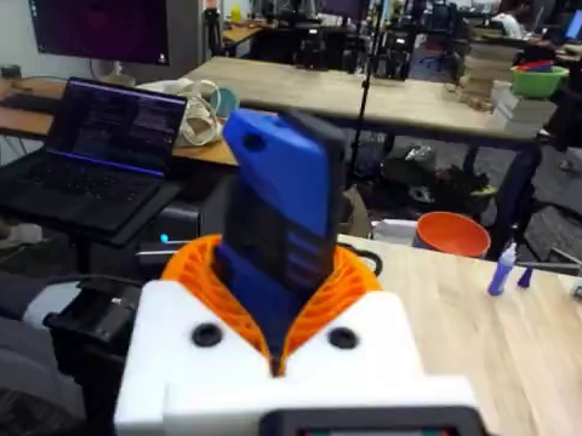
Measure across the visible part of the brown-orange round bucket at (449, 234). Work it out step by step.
Actual size ~ 14.9 cm
Edges: (418, 226), (490, 241)
Apparent size = sqrt((490 - 418)**2 + (241 - 226)**2) = 74 px
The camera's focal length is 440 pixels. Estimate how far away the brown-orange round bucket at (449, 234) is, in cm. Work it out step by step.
Depth = focal length * actual size / apparent size = 440 * 14.9 / 74 = 88.6 cm
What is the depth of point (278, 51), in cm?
371.7
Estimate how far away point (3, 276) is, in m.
0.401
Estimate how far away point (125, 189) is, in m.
0.889
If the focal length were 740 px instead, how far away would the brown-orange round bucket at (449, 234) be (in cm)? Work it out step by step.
Depth = focal length * actual size / apparent size = 740 * 14.9 / 74 = 149.0 cm
